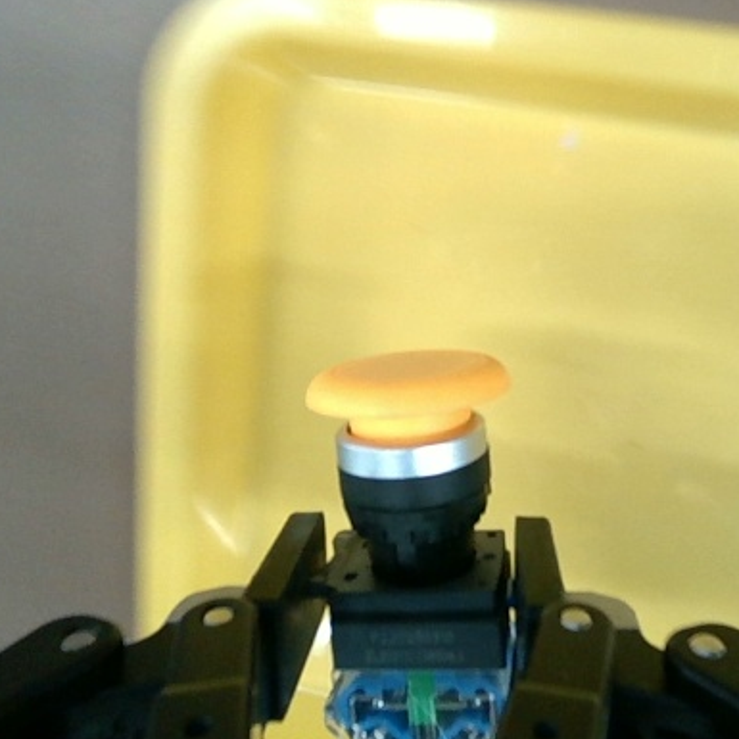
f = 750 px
**Question:** Need depth of the yellow button from the camera.
**Answer:** around 14.1 centimetres

**Question:** Could you tell me how long the yellow button is in the real world?
**Answer:** around 3.9 centimetres

